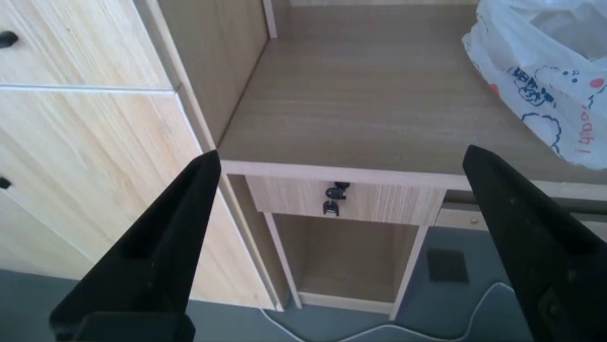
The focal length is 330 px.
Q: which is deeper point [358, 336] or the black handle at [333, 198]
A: Point [358, 336]
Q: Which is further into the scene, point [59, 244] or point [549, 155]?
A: Point [59, 244]
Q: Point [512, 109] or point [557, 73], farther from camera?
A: Point [512, 109]
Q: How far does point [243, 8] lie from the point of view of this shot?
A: 20.2 inches
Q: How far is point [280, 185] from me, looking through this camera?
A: 19.2 inches
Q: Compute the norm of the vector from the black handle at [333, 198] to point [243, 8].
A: 12.6 inches
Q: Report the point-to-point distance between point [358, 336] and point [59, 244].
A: 30.9 inches
